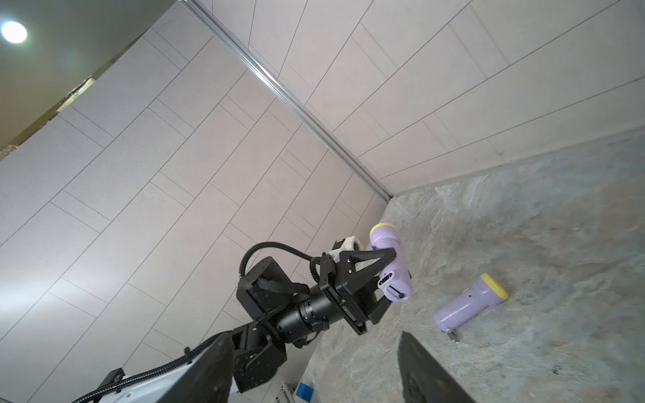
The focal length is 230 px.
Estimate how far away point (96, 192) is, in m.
0.600
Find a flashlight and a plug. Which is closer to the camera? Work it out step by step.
Flashlight: at (387, 237), depth ~ 35.3 cm
Plug: at (397, 293), depth ~ 28.5 cm
Depths: 28.5 < 35.3
Answer: plug
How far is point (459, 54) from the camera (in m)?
0.439
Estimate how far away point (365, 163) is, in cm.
85.6
